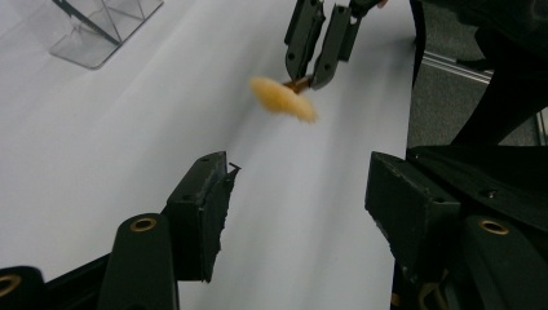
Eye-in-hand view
[INFO] proximity winner the spot at (36,212) vs the spot at (8,120): The spot at (36,212)
[INFO] the spot at (207,31) observed depth: 32.2 cm
[INFO] which nearer the spot at (110,119) or the spot at (517,249): The spot at (517,249)
[INFO] distance from the spot at (70,100) to the spot at (517,249): 32.2 cm
[INFO] the spot at (70,100) camera depth: 26.0 cm
[INFO] depth of the spot at (102,76): 27.6 cm
[INFO] the spot at (110,119) to the spot at (8,120) dist: 8.4 cm
